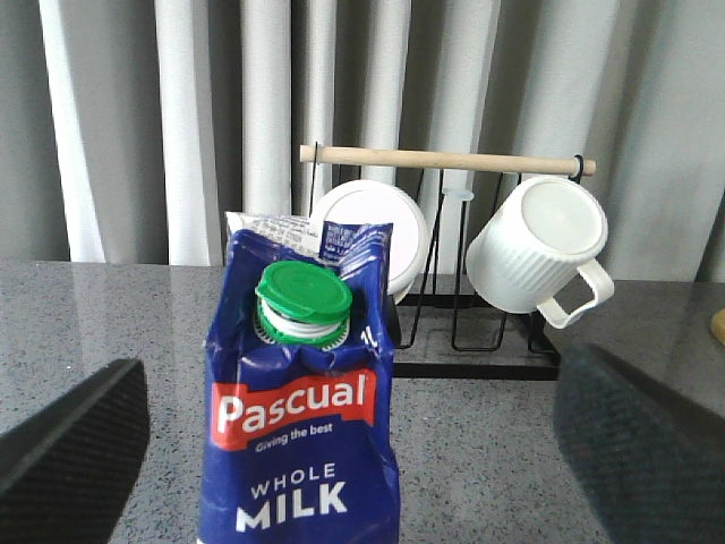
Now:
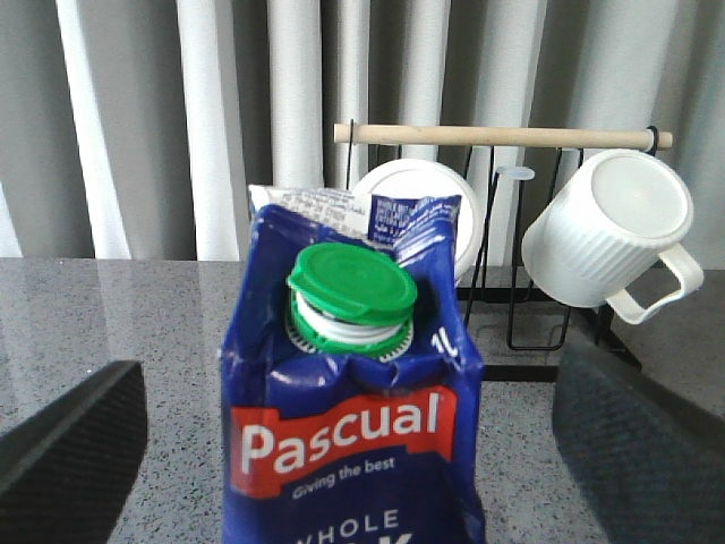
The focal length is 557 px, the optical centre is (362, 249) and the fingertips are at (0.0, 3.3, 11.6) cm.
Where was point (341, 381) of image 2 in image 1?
[293, 365]
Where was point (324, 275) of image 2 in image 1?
[283, 286]
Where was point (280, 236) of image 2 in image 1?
[250, 254]
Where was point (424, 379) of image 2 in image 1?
[353, 363]
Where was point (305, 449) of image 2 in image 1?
[265, 414]
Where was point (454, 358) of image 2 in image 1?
[375, 348]
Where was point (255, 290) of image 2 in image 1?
[231, 297]
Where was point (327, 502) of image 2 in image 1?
[282, 456]
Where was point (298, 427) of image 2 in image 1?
[261, 398]
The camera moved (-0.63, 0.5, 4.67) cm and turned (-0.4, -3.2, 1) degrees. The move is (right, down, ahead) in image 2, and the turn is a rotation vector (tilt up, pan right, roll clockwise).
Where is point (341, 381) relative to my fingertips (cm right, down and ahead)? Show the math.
In image 1: (293, 365)
Lens distortion: small
With the camera's turn undone = (293, 365) rotated by (0.4, 3.2, -1) degrees = (326, 361)
Parallax in y = 361 − 381 = -20 px
Pixels from centre = 361 − 249 = 112 px
Depth = (focal length × move down − pixels from centre × move ahead) ÷ parallax = (557 × 0.5 − 112 × 4.67) ÷ (-20) = (278.5 − 523.04) ÷ (-20) = -244.54 ÷ (-20) = 12.2 cm
Right of the camera = (x − centre x) × depth ÷ focal length = (341 − 362) × 12.2 ÷ 557 = -0.5 cm
Down from the camera = (y − centre y) × depth ÷ focal length = (381 − 249) × 12.2 ÷ 557 = 2.9 cm
Offset = (right, down, depth) − fingertips = (-0.5, 2.9, 12.2) − (0.0, 3.3, 11.6) = (-0.5, -0.4, 0.6) cm
Would closing now pinch that exact spot? maybe
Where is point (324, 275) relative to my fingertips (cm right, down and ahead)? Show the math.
In image 1: (283, 286)
Lens distortion: small
With the camera's turn undone = (283, 286) rotated by (0.4, 3.2, -1) degrees = (315, 283)
Parallax in x = 315 − 324 = -9 px, too small to triangulate
Depth ≈ 12.8 cm
Right of the camera = (x − centre x) × depth ÷ focal length = (324 − 362) × 12.8 ÷ 557 = -0.9 cm
Down from the camera = (y − centre y) × depth ÷ focal length = (275 − 249) × 12.8 ÷ 557 = 0.6 cm
Offset = (right, down, depth) − fingertips = (-0.9, 0.6, 12.8) − (0.0, 3.3, 11.6) = (-0.9, -2.7, 1.2) cm
Would closing now pinch that exact spot? no
